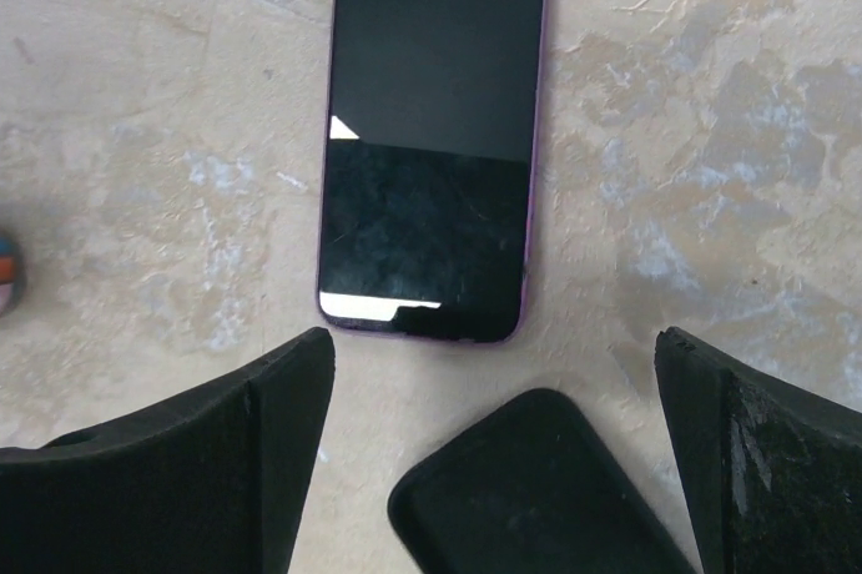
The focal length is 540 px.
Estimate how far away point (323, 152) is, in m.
0.191
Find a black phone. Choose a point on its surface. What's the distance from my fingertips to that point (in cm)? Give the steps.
Where the fingertips would meet: at (494, 338), depth ≈ 15.0 cm
Black phone: at (437, 34), depth ≈ 17.8 cm
Ahead = object depth - fingertip depth = 17.8 - 15.0 = 2.8 cm
Right of the fingertips ≈ -1.9 cm
Down from the fingertips ≈ -9.7 cm
Total distance = √(ahead² + right² + down²) = √(2.8² + (-1.9)² + (-9.7)²) = 10.3 cm
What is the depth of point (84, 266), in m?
0.209
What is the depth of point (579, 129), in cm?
17.6
